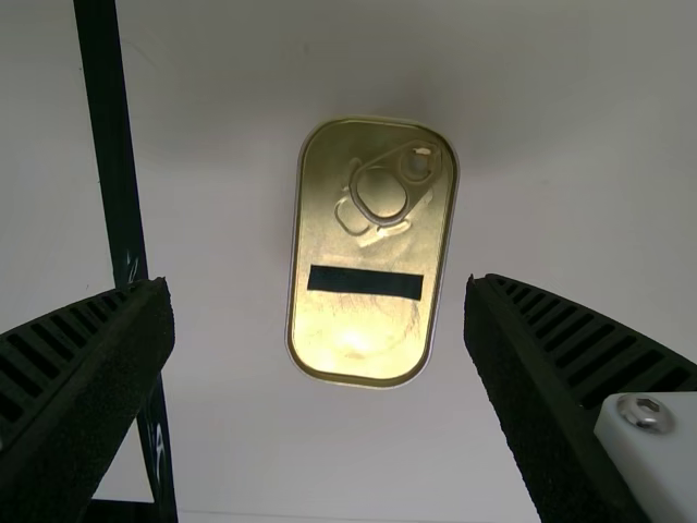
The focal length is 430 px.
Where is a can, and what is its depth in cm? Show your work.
Pixel: (376, 193)
Opposite edges: (354, 384), (384, 118)
Apparent size = sqrt((384 - 354)^2 + (384 - 118)^2) = 268 px
Real size ≈ 10.0 cm
Distance from the camera = focal length * real size / apparent size = 430 * 10.0 / 268 = 16.0 cm
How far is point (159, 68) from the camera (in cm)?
19.1
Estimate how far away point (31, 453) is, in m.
0.060
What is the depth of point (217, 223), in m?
0.207
